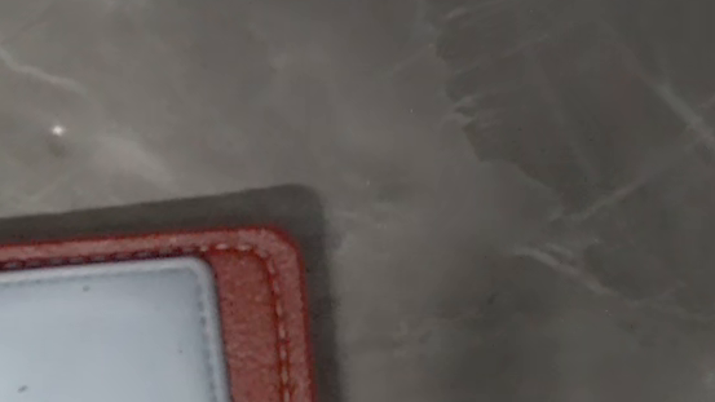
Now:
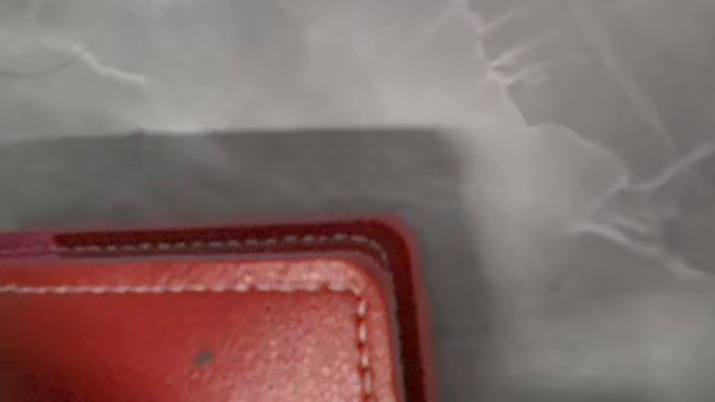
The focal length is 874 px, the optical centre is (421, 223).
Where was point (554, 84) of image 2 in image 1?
[506, 128]
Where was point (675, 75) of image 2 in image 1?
[605, 129]
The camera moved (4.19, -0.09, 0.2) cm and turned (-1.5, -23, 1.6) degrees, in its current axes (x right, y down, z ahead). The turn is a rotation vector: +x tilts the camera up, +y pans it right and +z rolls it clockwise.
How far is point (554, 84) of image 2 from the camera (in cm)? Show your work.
Match in image 1: (506, 128)
Lens distortion: small, but non-square pixels can throw off triangulation
Depth ≈ 10.5 cm
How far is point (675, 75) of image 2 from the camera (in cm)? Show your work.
Match in image 1: (605, 129)
Lens distortion: small, but non-square pixels can throw off triangulation
Depth ≈ 10.0 cm
